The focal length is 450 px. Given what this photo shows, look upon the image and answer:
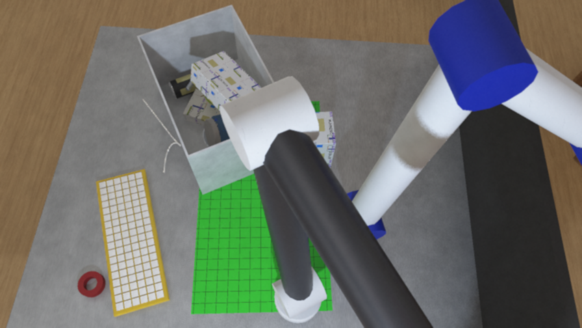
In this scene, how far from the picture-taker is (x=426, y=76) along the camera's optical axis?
4.565 feet

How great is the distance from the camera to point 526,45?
2.556 meters

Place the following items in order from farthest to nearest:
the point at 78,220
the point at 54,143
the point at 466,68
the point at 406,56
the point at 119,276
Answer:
the point at 54,143 > the point at 406,56 > the point at 78,220 > the point at 119,276 > the point at 466,68

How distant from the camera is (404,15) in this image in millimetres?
2636

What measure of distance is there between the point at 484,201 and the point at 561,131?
0.497m

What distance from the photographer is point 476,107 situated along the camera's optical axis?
22.17 inches

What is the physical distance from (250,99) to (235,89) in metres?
0.603

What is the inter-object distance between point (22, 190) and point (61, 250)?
3.944 ft

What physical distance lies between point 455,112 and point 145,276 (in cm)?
83.0

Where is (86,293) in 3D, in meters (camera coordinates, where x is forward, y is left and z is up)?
(1.077, 0.484, -0.306)

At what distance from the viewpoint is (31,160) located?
219.3 centimetres

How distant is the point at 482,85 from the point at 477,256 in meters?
0.735

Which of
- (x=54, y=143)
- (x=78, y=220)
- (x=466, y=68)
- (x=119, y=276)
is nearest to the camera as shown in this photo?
(x=466, y=68)

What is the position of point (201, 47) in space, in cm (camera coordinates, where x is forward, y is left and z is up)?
(128.6, 25.5, 33.0)

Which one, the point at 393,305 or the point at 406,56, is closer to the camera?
the point at 393,305

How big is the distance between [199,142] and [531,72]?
0.926m

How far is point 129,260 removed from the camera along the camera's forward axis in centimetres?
111.4

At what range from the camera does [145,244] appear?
1.132 meters

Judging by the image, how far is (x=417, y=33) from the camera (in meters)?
2.579

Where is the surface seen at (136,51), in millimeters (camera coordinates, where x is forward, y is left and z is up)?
(1413, 480, 348)

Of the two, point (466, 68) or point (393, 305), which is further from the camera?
point (466, 68)

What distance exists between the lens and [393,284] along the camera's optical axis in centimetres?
48.4
